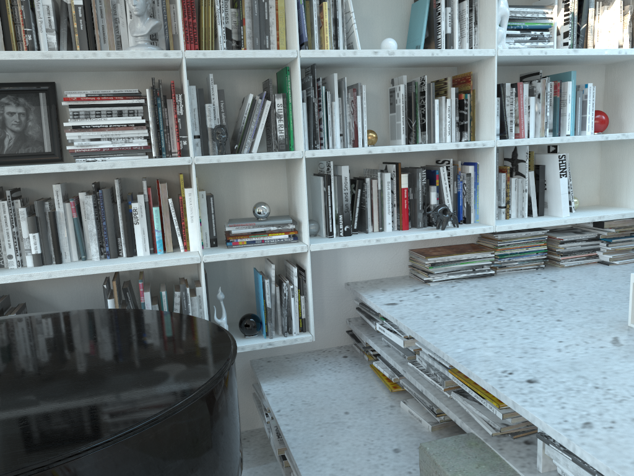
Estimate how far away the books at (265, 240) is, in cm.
227.1
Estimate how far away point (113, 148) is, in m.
2.105
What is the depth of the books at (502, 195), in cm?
260.8
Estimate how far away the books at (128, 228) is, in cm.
216.0
